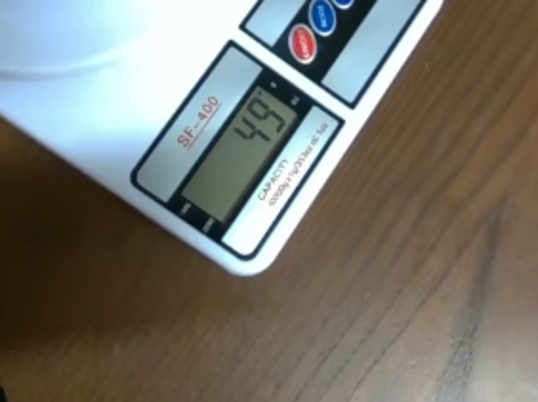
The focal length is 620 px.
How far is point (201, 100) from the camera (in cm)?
23.5
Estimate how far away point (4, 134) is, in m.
0.246
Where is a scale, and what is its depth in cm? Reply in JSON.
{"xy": [195, 69], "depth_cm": 23.6}
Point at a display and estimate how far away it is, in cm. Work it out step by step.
Pixel: (254, 136)
Endpoints: (201, 209), (280, 101)
Size in pixels = sqrt((280 - 201)^2 + (209 - 101)^2) = 134 px
True size ≈ 5.1 cm
Depth = focal length * true size / size in pixels = 620 * 5.1 / 134 = 23.6 cm
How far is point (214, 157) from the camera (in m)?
0.233
